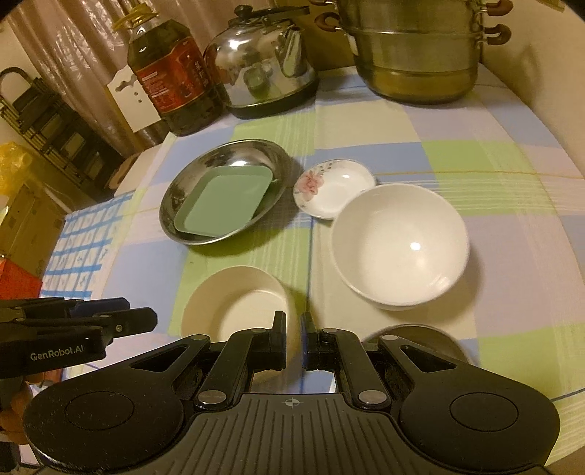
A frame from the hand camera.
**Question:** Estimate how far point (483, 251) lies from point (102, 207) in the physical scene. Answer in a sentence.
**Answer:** The distance of point (102, 207) from point (483, 251) is about 57.6 inches.

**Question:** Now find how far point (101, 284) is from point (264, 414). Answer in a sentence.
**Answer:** The estimated distance from point (101, 284) to point (264, 414) is 18.8 inches.

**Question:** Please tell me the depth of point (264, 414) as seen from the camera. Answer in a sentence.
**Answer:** In camera coordinates, point (264, 414) has a depth of 2.0 inches.

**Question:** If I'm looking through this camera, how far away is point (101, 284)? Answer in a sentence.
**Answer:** The distance from the camera to point (101, 284) is 15.7 inches.

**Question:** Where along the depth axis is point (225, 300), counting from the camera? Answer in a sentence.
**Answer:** Point (225, 300) sits 11.8 inches from the camera.

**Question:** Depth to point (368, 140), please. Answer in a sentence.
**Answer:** Point (368, 140) is at a depth of 15.4 inches.

